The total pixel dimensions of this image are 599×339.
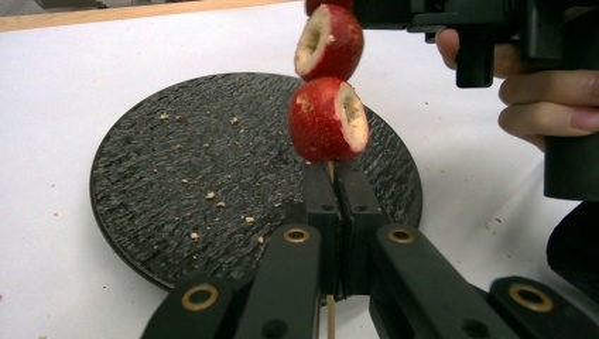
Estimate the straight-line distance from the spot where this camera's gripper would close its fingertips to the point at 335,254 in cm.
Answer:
3.6

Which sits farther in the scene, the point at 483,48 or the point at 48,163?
the point at 48,163

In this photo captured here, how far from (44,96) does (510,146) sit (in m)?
0.42

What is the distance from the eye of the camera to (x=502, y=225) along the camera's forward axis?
0.22 m

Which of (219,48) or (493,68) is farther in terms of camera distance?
(219,48)

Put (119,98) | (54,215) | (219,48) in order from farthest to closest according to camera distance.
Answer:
(219,48)
(119,98)
(54,215)

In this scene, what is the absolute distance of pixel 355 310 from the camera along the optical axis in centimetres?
16.3

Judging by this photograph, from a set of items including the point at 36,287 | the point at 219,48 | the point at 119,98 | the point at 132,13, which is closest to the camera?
the point at 36,287

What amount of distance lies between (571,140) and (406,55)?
0.32 m

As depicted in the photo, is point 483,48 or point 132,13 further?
point 132,13

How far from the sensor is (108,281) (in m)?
0.15

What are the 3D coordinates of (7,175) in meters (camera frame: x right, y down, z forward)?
(-0.182, 0.004, 0.190)

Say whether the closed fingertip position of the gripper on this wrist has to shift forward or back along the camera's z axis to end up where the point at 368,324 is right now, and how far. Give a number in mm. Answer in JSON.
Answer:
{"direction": "forward", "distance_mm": 45}

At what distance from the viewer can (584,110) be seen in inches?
4.99

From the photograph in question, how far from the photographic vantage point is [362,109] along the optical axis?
105 mm

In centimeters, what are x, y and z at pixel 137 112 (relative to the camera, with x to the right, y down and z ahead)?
(-11.5, -4.1, 21.6)

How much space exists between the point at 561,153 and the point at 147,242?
19.7cm

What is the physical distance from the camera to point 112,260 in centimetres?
16.2

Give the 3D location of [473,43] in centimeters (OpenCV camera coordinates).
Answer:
(8.8, -6.4, 15.3)

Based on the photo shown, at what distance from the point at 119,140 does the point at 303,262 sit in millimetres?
180

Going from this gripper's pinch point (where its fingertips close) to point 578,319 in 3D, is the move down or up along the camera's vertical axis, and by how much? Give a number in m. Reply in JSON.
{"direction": "down", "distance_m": 0.017}

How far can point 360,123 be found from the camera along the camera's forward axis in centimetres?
10.4

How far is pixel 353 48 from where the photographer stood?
107 millimetres

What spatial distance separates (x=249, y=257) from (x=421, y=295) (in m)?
0.12

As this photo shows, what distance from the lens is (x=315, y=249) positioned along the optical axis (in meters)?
0.07

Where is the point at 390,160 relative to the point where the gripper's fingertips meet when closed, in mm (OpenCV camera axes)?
(57, -14, 112)

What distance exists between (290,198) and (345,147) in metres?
0.10
